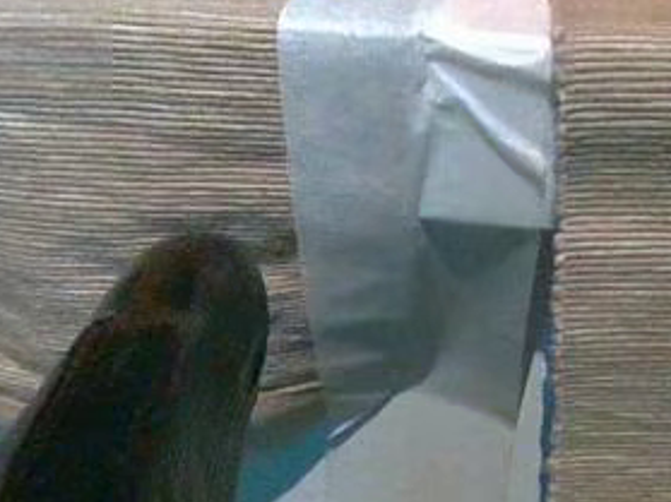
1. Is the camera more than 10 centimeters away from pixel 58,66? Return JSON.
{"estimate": true}
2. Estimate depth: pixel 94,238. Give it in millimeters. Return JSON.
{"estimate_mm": 177}
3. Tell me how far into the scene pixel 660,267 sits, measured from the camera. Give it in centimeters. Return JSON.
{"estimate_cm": 15.4}
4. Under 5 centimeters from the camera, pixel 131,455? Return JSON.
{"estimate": false}
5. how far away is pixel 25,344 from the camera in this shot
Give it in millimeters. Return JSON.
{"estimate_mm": 197}
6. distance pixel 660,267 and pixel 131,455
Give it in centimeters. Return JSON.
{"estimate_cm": 10.9}
